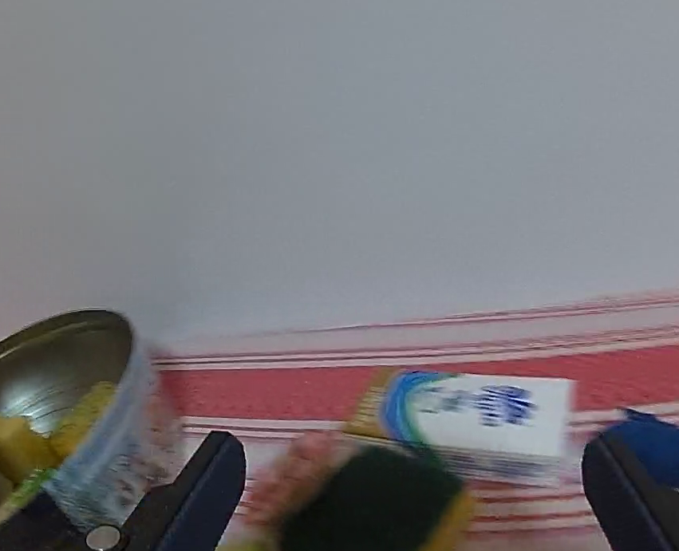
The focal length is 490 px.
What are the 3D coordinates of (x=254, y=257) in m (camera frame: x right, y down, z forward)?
(-0.058, -0.012, 0.336)

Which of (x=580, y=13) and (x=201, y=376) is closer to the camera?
(x=580, y=13)

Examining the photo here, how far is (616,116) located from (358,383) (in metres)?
0.227

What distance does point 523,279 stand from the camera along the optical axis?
320 mm

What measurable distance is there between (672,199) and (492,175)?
121mm

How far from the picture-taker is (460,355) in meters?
0.295

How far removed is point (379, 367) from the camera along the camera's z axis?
304 mm

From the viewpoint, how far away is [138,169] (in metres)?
0.319

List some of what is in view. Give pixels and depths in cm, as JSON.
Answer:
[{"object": "plain white wall", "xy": [407, 74], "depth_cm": 26.8}]

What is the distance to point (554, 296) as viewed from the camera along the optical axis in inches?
12.37

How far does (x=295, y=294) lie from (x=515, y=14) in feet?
0.760

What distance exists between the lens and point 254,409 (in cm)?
29.4

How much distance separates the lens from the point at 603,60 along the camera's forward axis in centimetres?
23.3

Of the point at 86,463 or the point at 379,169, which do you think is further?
the point at 379,169

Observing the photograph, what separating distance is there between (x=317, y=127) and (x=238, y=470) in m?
0.226

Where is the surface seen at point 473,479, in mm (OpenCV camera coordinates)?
(59, 93, 204)

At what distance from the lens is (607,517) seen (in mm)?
85

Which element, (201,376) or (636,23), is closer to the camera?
(636,23)
